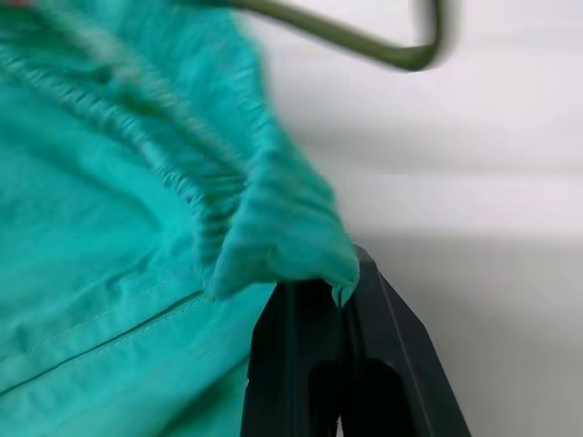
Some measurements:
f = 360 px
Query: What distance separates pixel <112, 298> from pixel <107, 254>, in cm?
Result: Approx. 1.4 centimeters.
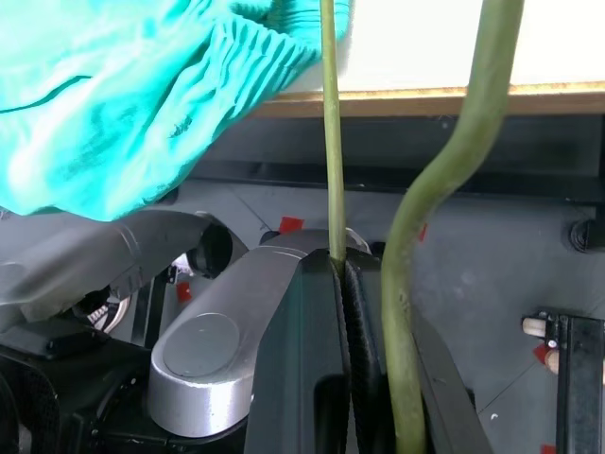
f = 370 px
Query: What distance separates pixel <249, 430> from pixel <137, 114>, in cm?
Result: Approx. 14.8 centimeters.
